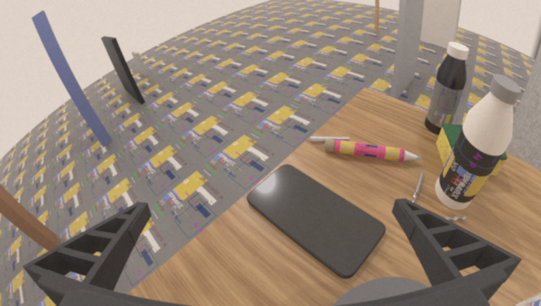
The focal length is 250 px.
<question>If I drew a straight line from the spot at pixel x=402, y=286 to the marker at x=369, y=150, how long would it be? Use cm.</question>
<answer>roughly 18 cm</answer>
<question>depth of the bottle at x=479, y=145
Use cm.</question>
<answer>roughly 17 cm</answer>
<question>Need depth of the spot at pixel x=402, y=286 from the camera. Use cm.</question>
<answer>roughly 15 cm</answer>
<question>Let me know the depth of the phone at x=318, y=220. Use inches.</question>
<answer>roughly 10 in</answer>
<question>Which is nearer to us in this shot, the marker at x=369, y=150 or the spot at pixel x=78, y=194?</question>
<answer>the marker at x=369, y=150</answer>
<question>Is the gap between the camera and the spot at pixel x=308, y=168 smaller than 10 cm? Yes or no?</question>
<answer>no</answer>
